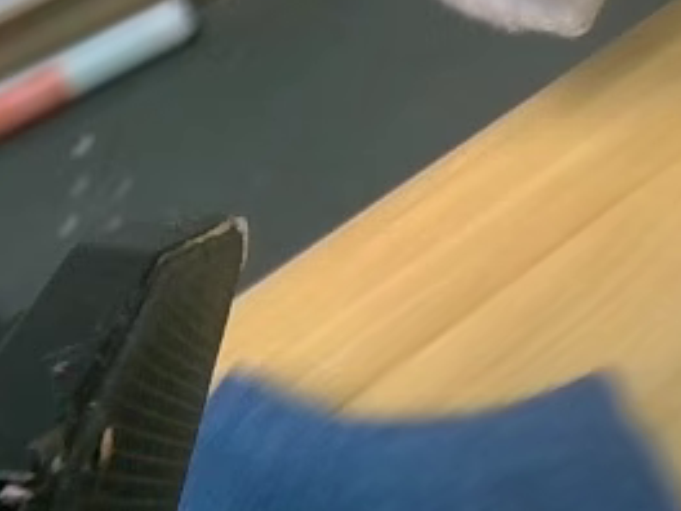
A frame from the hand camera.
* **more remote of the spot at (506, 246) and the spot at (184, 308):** spot at (506, 246)
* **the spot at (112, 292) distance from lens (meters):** 0.080
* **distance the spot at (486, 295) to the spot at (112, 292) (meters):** 0.174
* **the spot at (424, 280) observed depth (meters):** 0.253
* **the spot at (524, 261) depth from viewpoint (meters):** 0.250
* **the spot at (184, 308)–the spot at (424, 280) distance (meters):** 0.167
